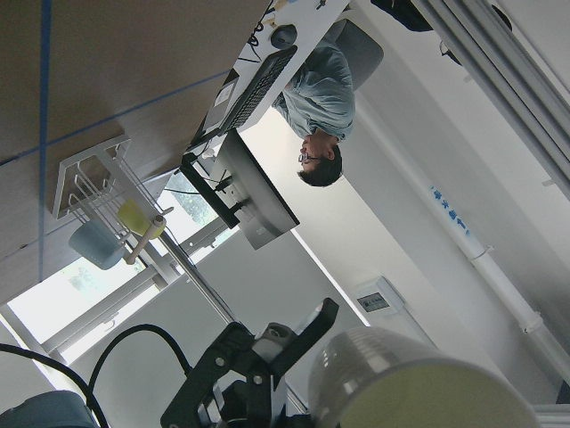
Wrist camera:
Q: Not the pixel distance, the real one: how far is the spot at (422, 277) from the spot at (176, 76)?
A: roughly 84.0 inches
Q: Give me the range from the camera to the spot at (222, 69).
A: Its depth is about 32.0 inches.
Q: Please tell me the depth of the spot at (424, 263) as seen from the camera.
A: Estimated at 98.3 inches.
